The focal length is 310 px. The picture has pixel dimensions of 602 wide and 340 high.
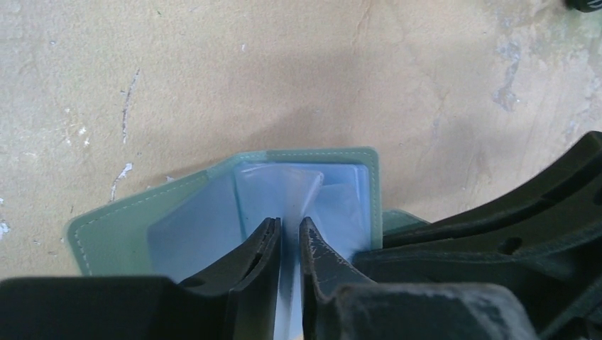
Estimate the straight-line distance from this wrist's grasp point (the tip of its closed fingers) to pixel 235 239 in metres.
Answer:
0.033

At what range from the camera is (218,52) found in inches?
6.23

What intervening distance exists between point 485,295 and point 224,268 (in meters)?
0.067

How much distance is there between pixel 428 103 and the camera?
0.734 ft

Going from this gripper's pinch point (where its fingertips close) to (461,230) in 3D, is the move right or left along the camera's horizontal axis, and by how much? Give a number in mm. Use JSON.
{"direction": "right", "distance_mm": 79}

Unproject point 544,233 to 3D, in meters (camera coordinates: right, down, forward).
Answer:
(0.084, 0.021, 0.106)

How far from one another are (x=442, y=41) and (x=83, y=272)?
26.1 cm

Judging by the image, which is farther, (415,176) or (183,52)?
(415,176)

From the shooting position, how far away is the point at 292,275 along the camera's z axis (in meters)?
0.129

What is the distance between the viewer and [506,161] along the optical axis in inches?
10.76

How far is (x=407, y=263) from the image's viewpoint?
5.68 inches

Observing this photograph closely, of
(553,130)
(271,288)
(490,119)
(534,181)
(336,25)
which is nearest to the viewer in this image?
(271,288)

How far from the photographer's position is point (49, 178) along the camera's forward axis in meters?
0.136

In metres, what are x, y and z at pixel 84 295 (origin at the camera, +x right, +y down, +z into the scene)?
(-0.023, 0.013, 0.031)

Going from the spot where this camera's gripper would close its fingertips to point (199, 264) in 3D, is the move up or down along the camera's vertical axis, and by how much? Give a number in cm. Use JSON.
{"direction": "down", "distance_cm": 2.1}

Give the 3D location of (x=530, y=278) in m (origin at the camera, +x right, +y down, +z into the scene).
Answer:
(0.087, 0.041, 0.117)

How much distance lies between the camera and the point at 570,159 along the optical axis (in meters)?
0.119

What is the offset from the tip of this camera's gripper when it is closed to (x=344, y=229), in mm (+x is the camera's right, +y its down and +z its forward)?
(27, 3, 3)

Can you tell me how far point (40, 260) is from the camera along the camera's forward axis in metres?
0.140

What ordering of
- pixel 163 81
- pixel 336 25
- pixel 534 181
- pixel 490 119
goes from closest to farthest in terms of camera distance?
1. pixel 534 181
2. pixel 163 81
3. pixel 336 25
4. pixel 490 119

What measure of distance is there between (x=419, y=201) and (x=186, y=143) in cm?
17.2

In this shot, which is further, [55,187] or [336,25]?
[336,25]

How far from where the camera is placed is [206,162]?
0.538 feet

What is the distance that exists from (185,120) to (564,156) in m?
0.172

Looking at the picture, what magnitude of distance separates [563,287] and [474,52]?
7.45 inches

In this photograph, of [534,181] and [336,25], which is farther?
[336,25]

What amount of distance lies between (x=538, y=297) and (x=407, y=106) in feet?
0.454
